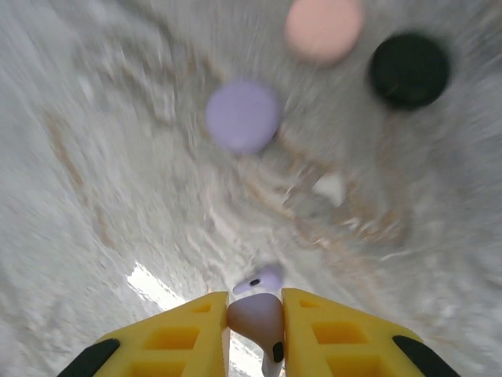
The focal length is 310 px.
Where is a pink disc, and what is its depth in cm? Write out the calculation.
Location: (323, 27)
Endpoints: (285, 32), (359, 32)
Span in the image = 359 - 285 = 74 px
Physical span ≈ 4.7 cm
Distance = focal length × physical span / span in the image = 310 × 4.7 / 74 = 19.7 cm
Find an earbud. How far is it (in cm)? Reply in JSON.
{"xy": [255, 317], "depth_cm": 8.0}
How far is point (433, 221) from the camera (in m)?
0.194
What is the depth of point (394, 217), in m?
0.198
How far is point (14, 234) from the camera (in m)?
0.240
